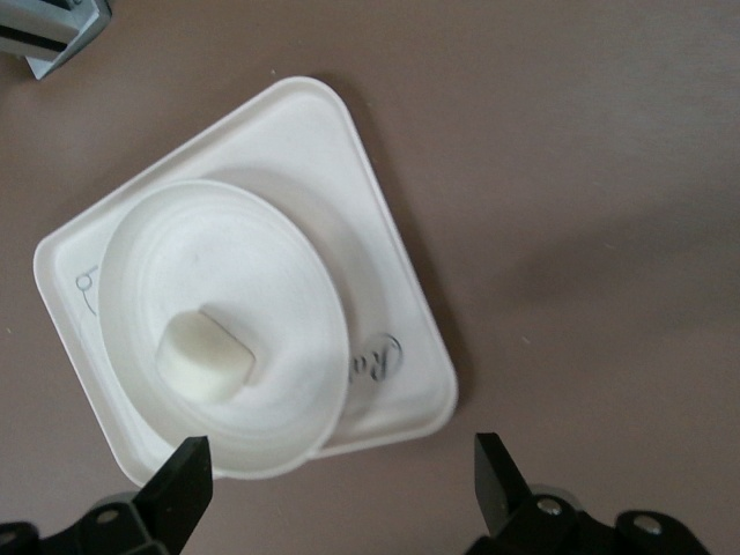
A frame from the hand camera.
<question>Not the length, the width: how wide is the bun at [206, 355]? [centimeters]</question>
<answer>6.6cm</answer>
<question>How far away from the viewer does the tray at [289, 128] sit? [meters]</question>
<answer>0.267m</answer>
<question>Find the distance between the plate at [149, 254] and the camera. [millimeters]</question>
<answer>328mm</answer>
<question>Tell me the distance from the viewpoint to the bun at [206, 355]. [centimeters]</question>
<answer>30.7cm</answer>
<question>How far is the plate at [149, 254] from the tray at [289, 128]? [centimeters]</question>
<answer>14.8cm</answer>
